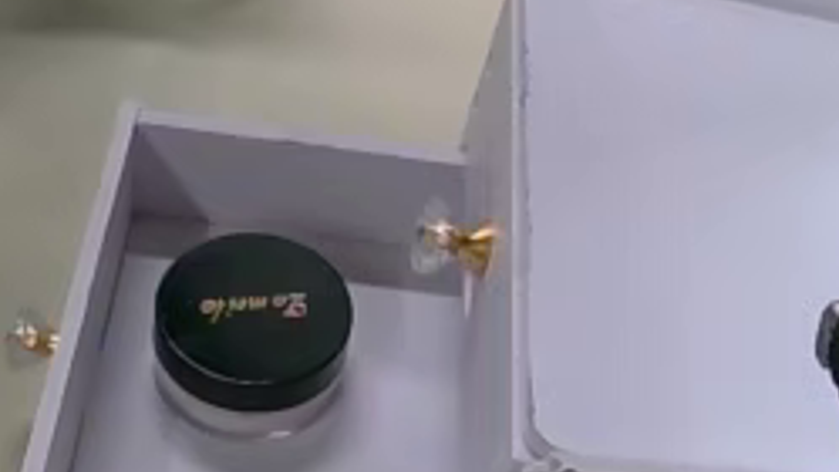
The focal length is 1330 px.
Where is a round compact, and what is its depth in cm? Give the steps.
Pixel: (251, 328)
Edge pixels: (254, 234), (254, 436)
Apparent size = 436 - 234 = 202 px
Physical size ≈ 5.3 cm
Depth = focal length * physical size / apparent size = 1330 * 5.3 / 202 = 34.9 cm
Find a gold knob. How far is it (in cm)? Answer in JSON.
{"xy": [439, 241], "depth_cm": 29.8}
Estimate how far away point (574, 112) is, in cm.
28.6
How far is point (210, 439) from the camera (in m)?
0.352
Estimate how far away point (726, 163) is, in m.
0.276
